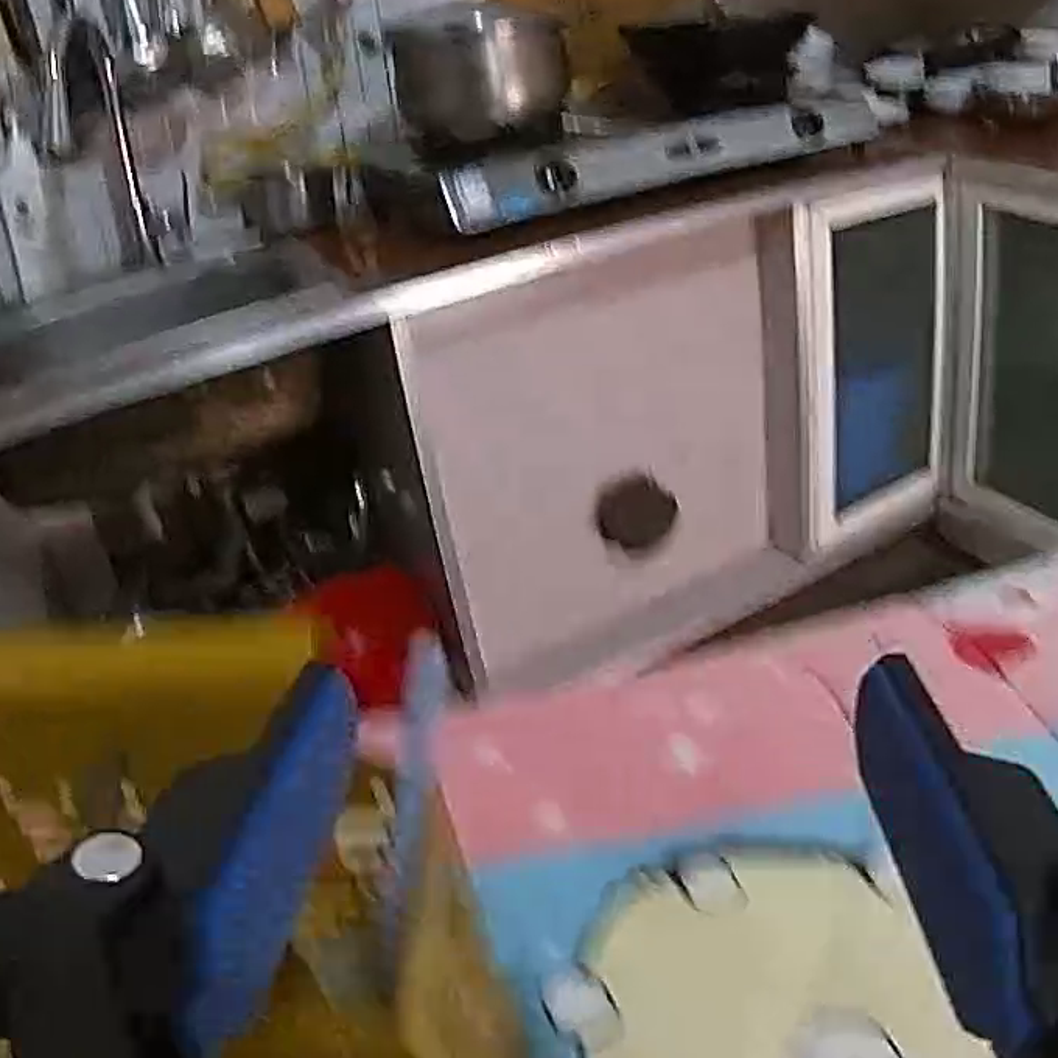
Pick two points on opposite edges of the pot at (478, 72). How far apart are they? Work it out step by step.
Actual size ≈ 23.3 cm
Edges: (396, 84), (565, 56)
Size in the image = √((565 - 396)² + (84 - 56)²) = 171 px
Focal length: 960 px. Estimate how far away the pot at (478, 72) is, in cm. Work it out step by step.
Distance = focal length × actual size / size in the image = 960 × 23.3 / 171 = 130.8 cm
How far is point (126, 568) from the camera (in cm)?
149.9
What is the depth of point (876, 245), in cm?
140.9
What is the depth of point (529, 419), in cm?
123.4
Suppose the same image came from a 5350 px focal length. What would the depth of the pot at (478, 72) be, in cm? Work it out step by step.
Distance = focal length × actual size / size in the image = 5350 × 23.3 / 171 = 729.0 cm
